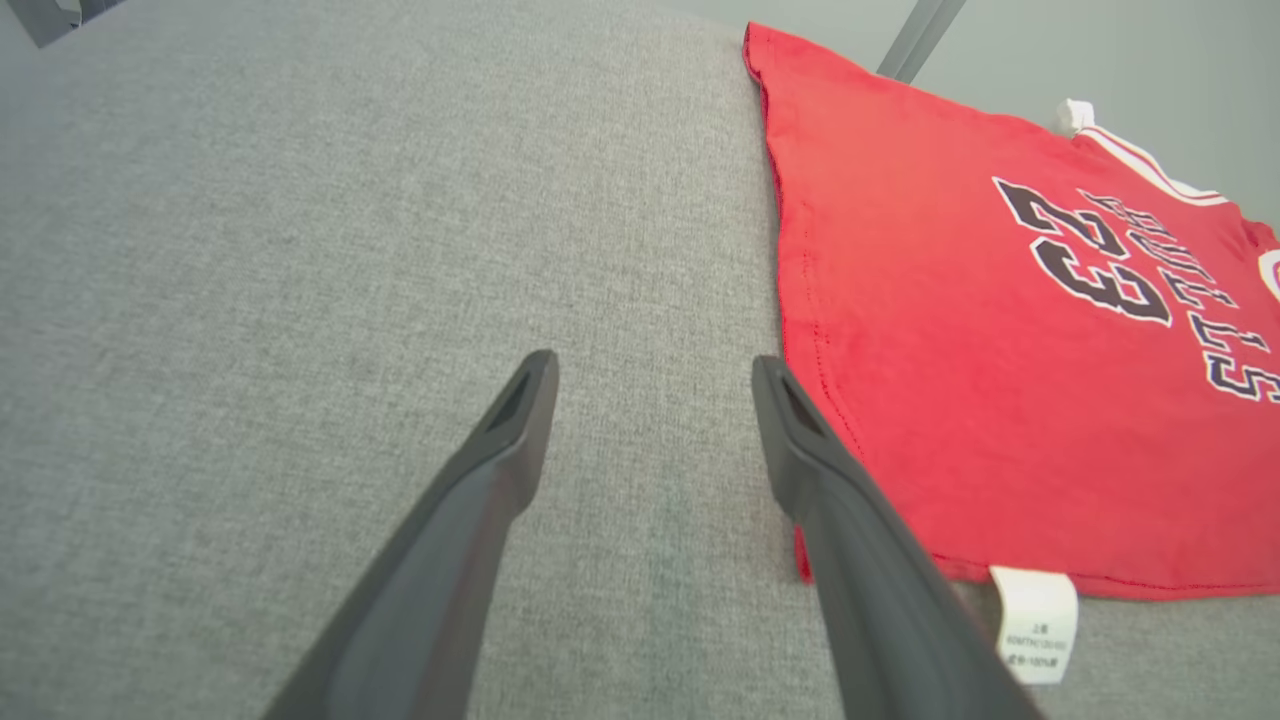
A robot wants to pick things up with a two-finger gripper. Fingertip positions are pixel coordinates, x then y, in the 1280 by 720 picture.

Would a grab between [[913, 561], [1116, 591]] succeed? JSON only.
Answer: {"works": true}

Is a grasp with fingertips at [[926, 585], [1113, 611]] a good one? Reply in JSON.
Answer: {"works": true}

